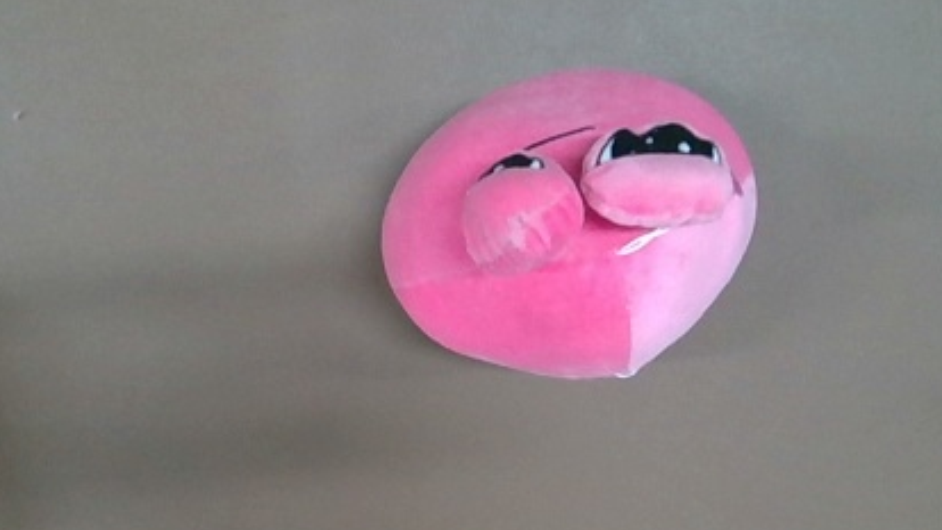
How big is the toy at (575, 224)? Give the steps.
Real size ≈ 17.6 cm
Opposite edges: (385, 224), (752, 224)
Size in pixels = 752 − 385 = 367 px
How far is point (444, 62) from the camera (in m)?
0.486
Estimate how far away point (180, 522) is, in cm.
56.9
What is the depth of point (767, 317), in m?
0.516
